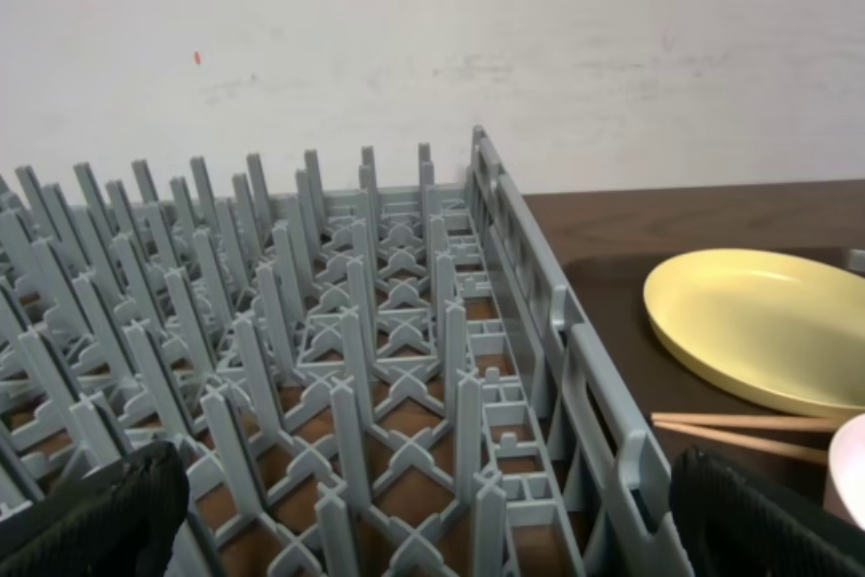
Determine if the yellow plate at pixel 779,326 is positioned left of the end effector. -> no
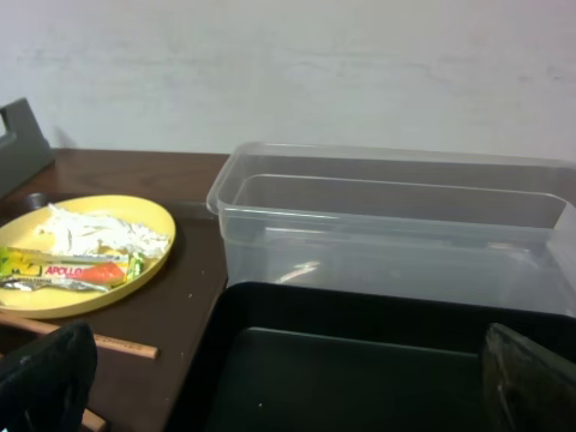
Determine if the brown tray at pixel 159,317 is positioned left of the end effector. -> yes
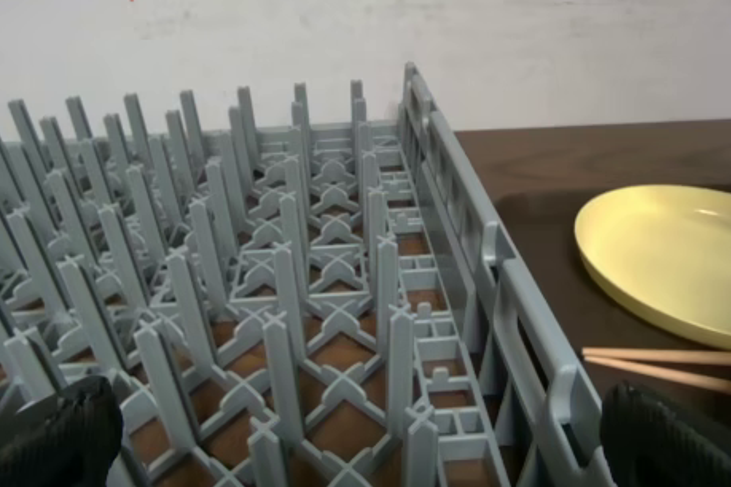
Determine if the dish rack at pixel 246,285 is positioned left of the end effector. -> yes
